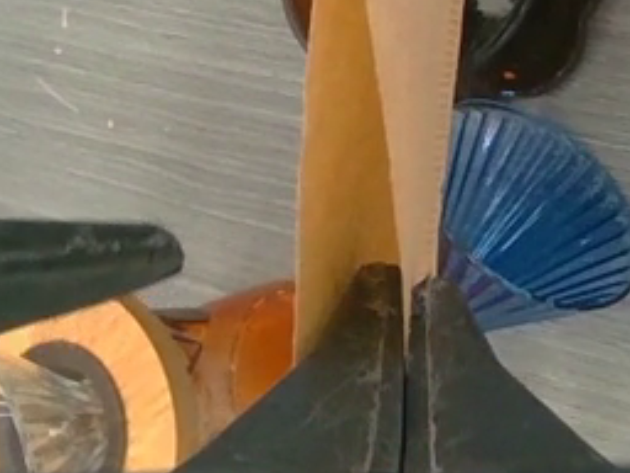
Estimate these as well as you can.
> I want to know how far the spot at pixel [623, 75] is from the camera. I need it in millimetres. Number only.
405
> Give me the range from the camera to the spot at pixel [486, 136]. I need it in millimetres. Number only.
390
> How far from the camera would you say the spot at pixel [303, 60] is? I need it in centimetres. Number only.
48.8
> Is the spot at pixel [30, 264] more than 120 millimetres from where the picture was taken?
yes
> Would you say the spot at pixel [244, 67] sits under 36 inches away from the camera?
yes
